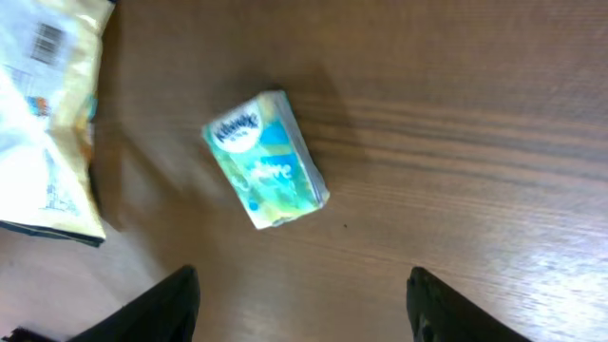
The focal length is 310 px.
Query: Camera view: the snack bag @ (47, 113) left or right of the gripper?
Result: Left, as far as I can tell.
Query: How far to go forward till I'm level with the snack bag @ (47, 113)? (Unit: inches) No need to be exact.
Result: Roughly 6 in ahead of the tips.
